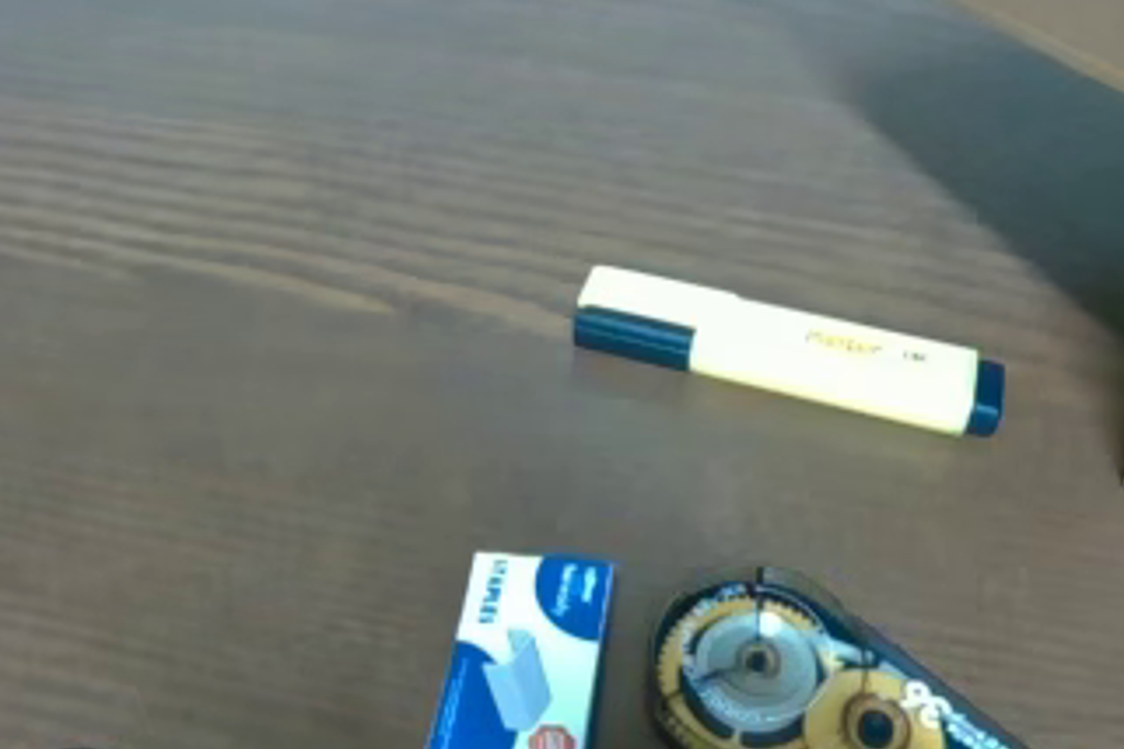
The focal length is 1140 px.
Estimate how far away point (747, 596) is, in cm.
25.4
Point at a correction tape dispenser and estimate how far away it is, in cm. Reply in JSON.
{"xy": [852, 726], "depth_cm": 23.1}
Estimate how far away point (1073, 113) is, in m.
0.417
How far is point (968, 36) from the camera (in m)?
0.451
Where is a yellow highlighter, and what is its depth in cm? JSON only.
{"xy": [789, 351], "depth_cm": 30.5}
